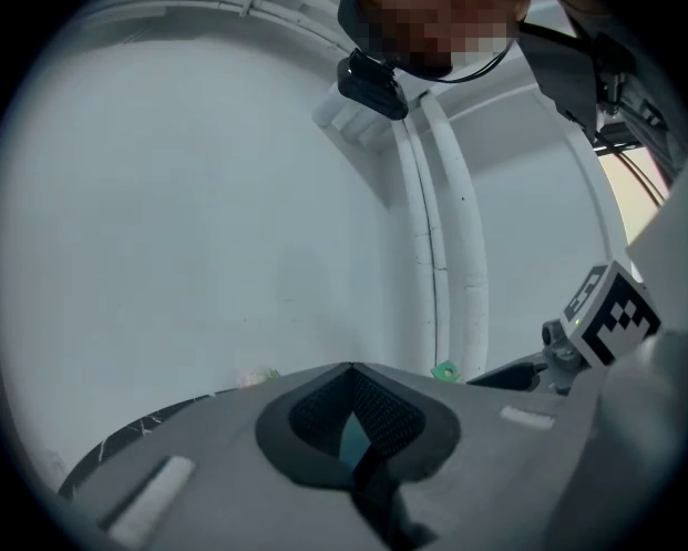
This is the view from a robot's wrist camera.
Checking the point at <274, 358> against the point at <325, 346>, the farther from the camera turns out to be the point at <325, 346>.
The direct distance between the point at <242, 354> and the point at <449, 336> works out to 703 mm.
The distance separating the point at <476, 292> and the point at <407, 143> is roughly 699 mm.
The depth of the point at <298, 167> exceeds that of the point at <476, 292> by 215 mm.
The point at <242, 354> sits 457 mm from the camera.
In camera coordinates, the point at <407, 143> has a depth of 625 mm.
